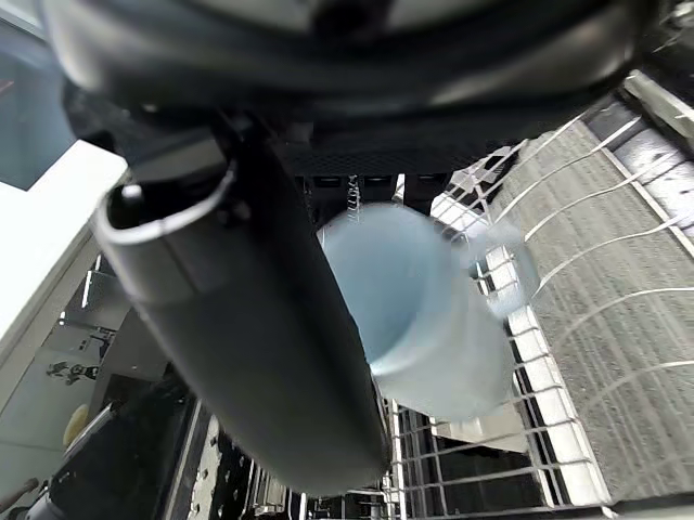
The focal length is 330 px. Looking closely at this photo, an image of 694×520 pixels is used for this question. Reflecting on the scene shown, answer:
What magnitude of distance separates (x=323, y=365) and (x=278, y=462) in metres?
0.025

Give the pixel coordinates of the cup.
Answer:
(418, 314)

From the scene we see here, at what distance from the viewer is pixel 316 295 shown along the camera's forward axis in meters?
0.059

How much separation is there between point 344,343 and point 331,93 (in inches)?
1.76

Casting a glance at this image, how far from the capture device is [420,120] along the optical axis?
0.055 meters

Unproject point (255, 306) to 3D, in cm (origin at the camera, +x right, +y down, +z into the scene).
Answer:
(-1.6, 0.6, 5.3)

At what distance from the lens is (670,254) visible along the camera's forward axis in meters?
0.211

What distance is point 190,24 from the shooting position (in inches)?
1.55

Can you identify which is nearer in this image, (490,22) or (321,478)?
(490,22)

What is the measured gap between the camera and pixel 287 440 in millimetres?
66

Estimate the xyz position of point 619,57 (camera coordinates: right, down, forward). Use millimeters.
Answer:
(41, -32, 49)

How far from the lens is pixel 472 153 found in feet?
0.227

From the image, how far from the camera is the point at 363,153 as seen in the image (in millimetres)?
70

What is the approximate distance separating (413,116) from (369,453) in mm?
71

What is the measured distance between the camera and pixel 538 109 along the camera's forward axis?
0.055 m

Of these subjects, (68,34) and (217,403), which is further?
(217,403)

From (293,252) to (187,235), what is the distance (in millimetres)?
17
